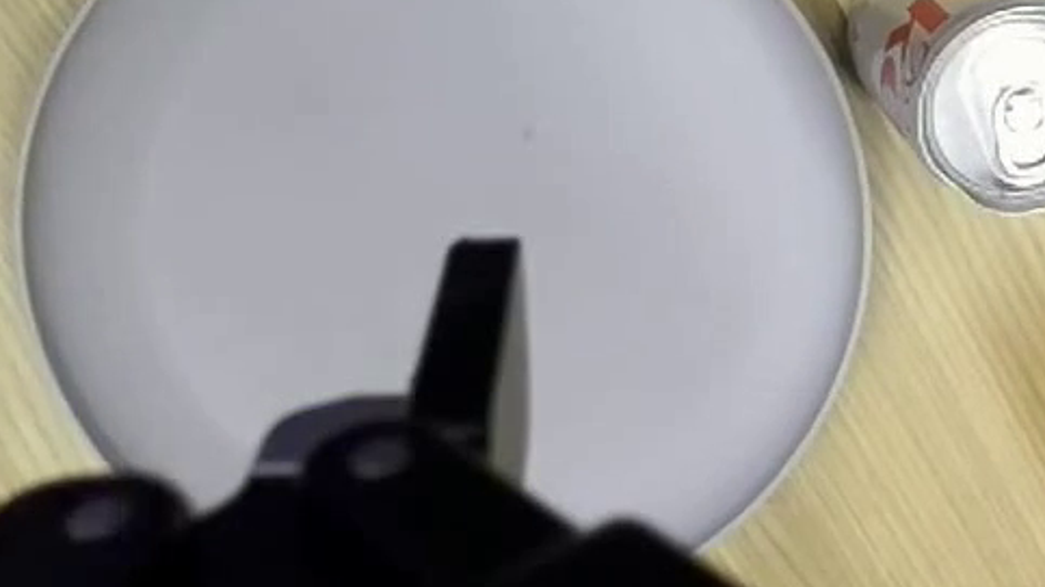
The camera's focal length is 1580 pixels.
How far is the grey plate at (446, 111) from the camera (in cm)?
48.6
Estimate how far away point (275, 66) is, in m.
0.49
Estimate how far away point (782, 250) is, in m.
0.51
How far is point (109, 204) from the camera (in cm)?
49.4
